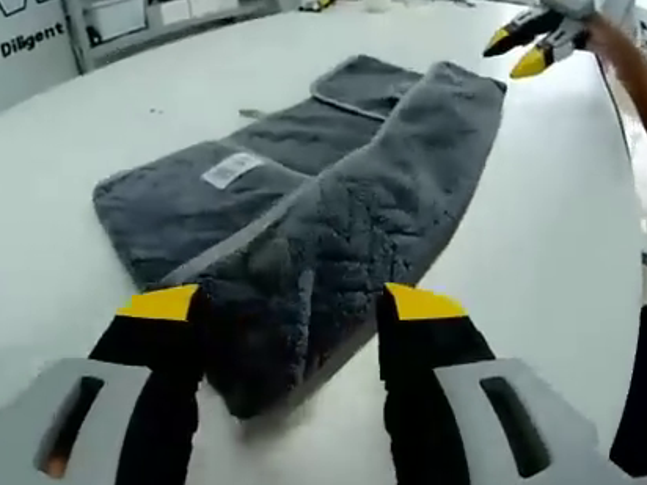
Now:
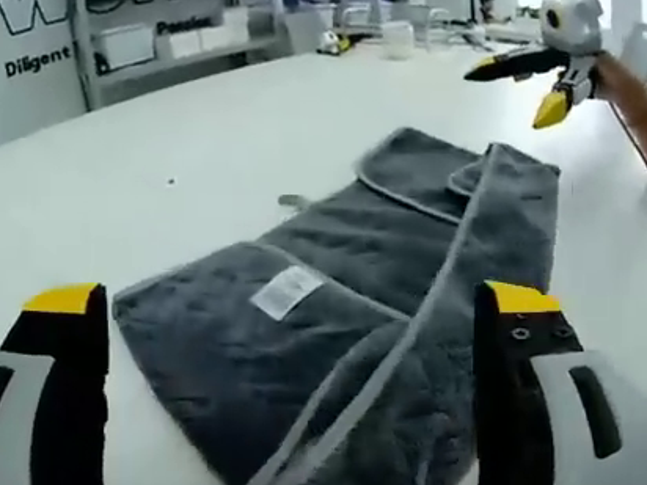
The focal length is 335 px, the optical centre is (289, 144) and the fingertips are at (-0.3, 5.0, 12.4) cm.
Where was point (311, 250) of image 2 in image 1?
[262, 144]
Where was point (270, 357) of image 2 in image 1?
[212, 213]
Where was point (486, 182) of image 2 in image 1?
[420, 85]
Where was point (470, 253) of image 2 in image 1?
[394, 132]
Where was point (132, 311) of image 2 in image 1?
[108, 194]
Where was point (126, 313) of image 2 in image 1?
[102, 195]
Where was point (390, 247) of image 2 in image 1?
[329, 139]
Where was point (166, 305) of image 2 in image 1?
[135, 186]
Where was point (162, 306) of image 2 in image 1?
[132, 188]
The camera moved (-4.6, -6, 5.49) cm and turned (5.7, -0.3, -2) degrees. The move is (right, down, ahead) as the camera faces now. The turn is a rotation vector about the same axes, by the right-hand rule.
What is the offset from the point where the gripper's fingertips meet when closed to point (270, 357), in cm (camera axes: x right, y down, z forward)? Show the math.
Same point in image 1: (212, 213)
Lens distortion: too large to triangulate
Depth ~ 17.7 cm
Right of the camera ~ -1.2 cm
Down from the camera ~ 13.2 cm
From the fingertips = (right, down, depth) - fingertips = (-1.2, 13.2, 17.7) - (-0.3, 5.0, 12.4) = (-0.9, 8.2, 5.3) cm
Would the fingertips close on that exact spot? no
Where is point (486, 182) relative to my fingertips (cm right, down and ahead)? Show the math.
Same point in image 1: (420, 85)
Lens distortion: too large to triangulate
Depth ~ 27.6 cm
Right of the camera ~ 18.6 cm
Down from the camera ~ 3.6 cm
From the fingertips = (right, down, depth) - fingertips = (18.6, 3.6, 27.6) - (-0.3, 5.0, 12.4) = (18.9, -1.4, 15.2) cm
Would the fingertips close on that exact spot? no
